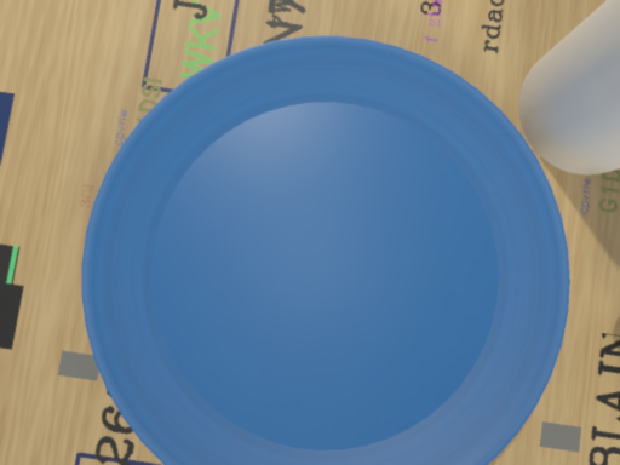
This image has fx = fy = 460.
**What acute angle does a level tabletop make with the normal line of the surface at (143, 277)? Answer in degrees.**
68

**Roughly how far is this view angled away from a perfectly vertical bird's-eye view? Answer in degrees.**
4

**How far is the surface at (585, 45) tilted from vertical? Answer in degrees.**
0

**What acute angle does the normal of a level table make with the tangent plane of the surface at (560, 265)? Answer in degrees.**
61

